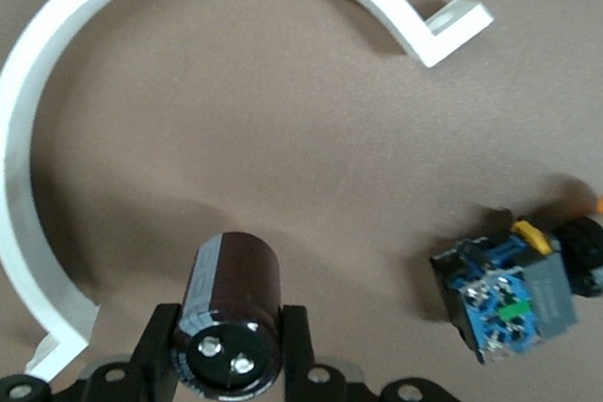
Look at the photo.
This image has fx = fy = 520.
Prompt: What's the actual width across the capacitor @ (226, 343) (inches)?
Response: About 1.1 in

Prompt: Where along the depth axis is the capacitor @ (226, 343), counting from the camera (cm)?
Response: About 13.5 cm

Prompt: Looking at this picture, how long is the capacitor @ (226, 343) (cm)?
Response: About 5.0 cm

